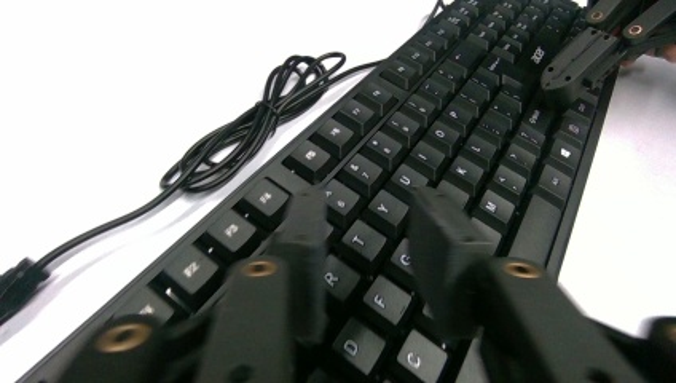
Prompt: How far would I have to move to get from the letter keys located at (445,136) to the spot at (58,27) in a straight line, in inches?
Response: 10 in

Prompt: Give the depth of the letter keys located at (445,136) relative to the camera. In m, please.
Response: 0.17 m

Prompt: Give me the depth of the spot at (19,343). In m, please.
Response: 0.12 m

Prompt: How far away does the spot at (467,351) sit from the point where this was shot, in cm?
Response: 12 cm

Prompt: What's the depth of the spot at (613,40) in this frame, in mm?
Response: 189 mm

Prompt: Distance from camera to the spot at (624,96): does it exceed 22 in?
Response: no

